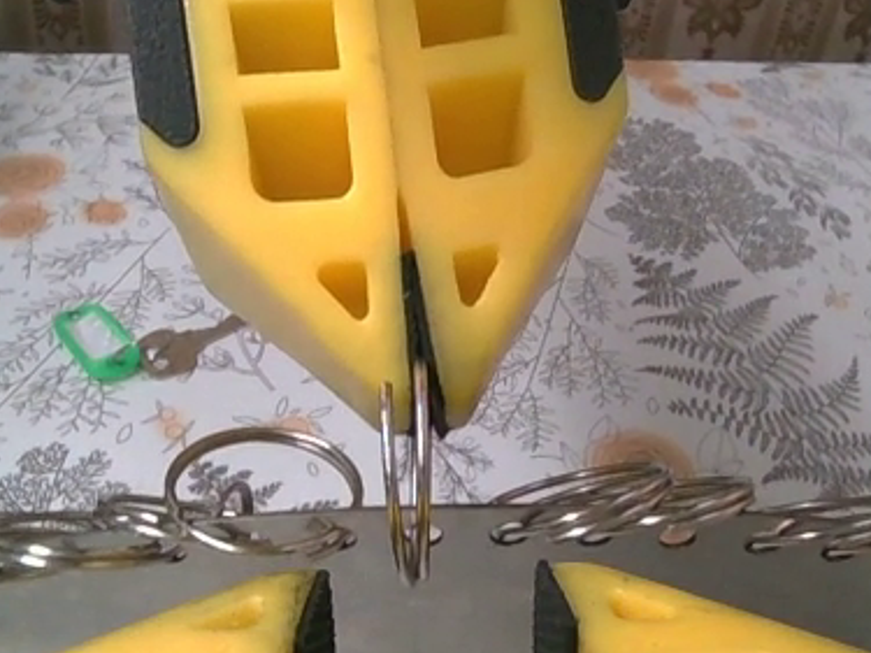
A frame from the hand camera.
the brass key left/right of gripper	left
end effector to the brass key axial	24.6 cm
